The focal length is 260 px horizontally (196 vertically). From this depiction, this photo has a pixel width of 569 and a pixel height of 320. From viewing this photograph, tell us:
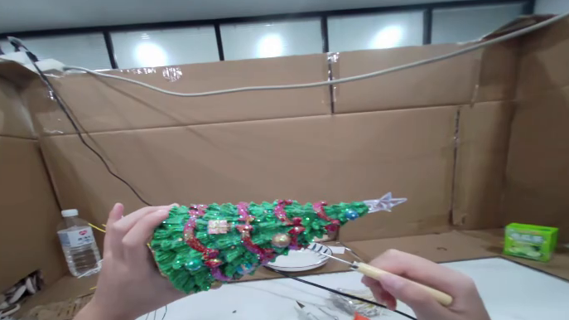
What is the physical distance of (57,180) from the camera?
57.1cm

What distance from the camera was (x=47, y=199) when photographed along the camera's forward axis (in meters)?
0.540

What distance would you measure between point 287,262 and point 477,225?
0.593 metres

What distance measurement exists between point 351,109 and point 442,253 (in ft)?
1.610

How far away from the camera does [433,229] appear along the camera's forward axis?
75.9 cm

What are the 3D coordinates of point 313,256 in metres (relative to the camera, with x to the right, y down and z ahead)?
(0.066, 0.286, 0.553)

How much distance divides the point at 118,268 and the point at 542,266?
0.736 m

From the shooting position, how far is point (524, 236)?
584mm

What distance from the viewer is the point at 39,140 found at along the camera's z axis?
1.867 ft

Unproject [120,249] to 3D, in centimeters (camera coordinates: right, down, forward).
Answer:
(-12.1, 8.7, 16.4)

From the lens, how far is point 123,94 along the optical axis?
60.9 cm

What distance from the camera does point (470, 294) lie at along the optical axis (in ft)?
0.606

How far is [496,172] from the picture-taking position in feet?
2.605

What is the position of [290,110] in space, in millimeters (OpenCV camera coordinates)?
(8, -151, 686)

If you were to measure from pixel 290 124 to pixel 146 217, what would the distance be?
21.99 inches

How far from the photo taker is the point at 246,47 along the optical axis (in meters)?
2.747
